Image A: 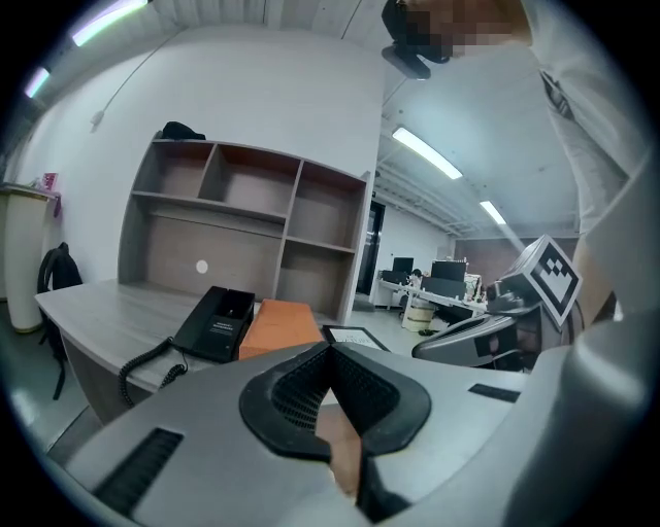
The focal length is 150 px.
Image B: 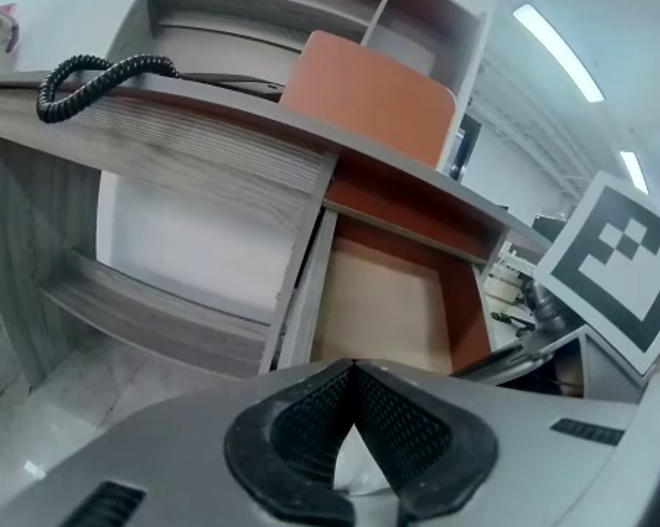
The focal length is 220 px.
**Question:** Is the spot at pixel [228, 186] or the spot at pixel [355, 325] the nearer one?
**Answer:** The spot at pixel [228, 186].

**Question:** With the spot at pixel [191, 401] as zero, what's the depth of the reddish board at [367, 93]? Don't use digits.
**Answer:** Eight centimetres.

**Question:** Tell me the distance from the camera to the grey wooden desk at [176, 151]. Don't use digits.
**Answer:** Sixteen centimetres.

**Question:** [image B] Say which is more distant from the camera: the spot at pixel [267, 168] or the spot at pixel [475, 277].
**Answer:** The spot at pixel [475, 277].

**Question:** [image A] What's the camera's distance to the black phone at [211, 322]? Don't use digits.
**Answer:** Twenty-seven centimetres.

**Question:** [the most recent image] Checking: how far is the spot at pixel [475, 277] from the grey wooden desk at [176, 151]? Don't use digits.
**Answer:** Thirty-three centimetres.

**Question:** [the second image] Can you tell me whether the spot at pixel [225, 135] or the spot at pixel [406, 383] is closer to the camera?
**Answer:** The spot at pixel [406, 383].

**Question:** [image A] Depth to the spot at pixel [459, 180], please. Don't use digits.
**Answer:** Two hundred five centimetres.

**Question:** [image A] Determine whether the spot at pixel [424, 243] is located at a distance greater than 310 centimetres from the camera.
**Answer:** Yes.

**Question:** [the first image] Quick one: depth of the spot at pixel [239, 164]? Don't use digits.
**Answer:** Fifty-one centimetres.

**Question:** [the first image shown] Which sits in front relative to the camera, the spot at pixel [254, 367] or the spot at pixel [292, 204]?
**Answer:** The spot at pixel [254, 367].

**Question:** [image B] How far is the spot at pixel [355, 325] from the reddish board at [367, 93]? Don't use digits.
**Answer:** Twenty-one centimetres.

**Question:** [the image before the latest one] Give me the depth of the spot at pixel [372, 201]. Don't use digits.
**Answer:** Three hundred sixty-seven centimetres.

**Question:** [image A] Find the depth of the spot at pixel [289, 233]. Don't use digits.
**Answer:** Sixty centimetres.

